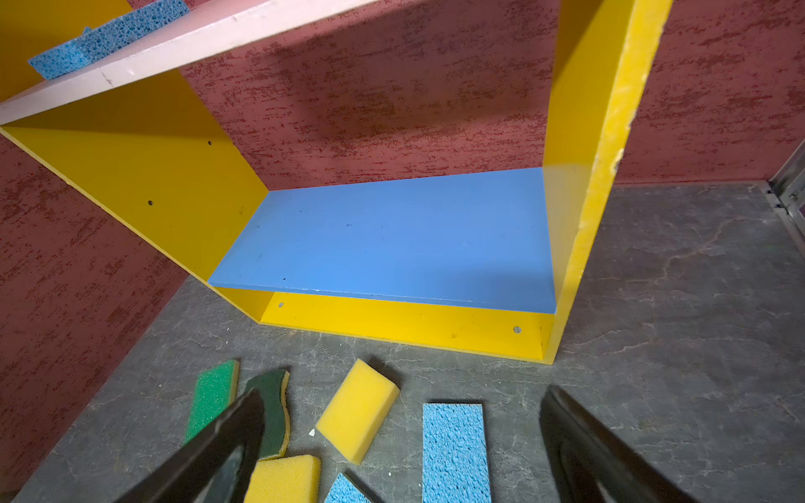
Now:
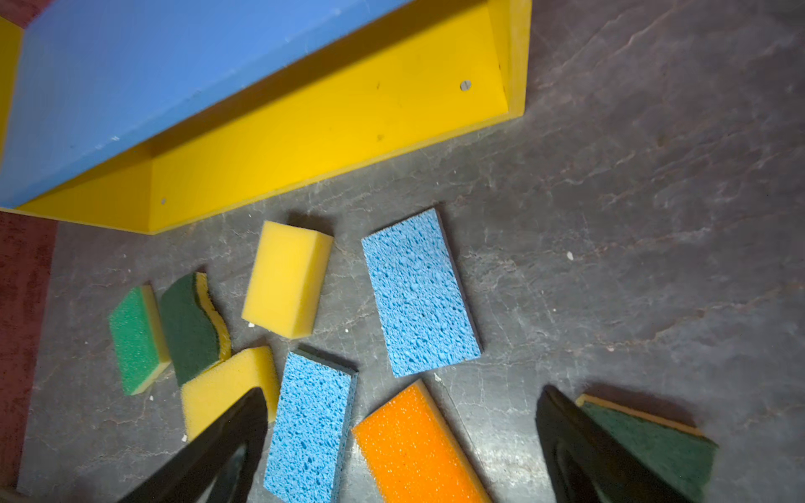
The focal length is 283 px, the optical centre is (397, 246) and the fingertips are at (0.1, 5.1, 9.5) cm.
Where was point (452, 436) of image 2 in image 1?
out of view
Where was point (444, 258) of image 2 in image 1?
[481, 447]
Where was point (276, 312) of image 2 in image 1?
[345, 435]
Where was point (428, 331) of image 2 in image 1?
out of view
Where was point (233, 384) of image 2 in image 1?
[287, 482]
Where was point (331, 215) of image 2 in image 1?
[402, 372]
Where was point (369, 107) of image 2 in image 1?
[450, 312]
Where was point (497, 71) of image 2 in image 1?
[538, 330]
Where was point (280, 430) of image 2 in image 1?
out of view
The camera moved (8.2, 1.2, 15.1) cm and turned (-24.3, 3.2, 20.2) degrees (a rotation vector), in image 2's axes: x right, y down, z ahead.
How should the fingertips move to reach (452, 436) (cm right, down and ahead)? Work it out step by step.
Same point in image 1: out of view, so can't triangulate
Estimated depth ≈ 22.0 cm
Right of the camera ≈ 4.3 cm
Down from the camera ≈ 13.8 cm
From the fingertips = (right, down, depth) − fingertips = (4.3, 13.8, 22.0) − (0.1, 5.1, 9.5) = (4.2, 8.7, 12.5) cm
Between the fingers? no
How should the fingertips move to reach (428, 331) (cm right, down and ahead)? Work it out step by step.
Same point in image 1: out of view, so can't triangulate
Estimated depth ≈ 23.4 cm
Right of the camera ≈ 2.6 cm
Down from the camera ≈ 6.5 cm
From the fingertips = (right, down, depth) − fingertips = (2.6, 6.5, 23.4) − (0.1, 5.1, 9.5) = (2.5, 1.4, 13.9) cm
Between the fingers? no
